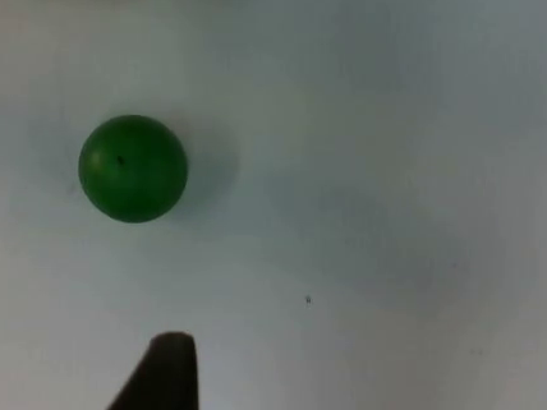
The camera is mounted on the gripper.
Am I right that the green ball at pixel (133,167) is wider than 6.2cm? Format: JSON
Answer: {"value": false}
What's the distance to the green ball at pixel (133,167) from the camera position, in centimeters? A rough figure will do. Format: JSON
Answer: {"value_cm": 31}
